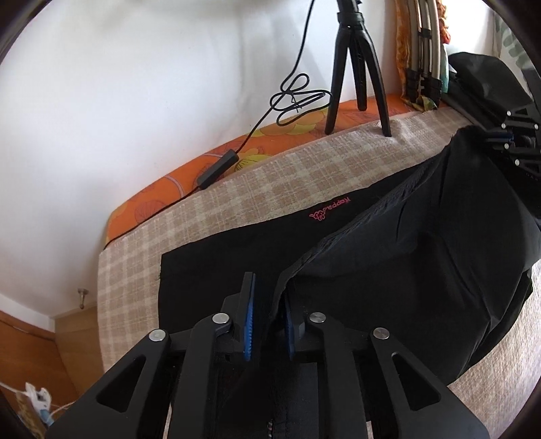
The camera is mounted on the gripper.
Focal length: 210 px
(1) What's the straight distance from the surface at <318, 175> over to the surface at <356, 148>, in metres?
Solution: roughly 0.070 m
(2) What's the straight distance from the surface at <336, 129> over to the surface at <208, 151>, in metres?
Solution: roughly 0.210 m
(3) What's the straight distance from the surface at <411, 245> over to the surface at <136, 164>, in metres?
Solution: roughly 0.396 m
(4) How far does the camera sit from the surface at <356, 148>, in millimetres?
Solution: 240 mm.
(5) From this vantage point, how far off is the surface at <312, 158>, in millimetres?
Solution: That's 249 mm.
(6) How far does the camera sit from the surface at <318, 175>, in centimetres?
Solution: 23.4 cm or so.
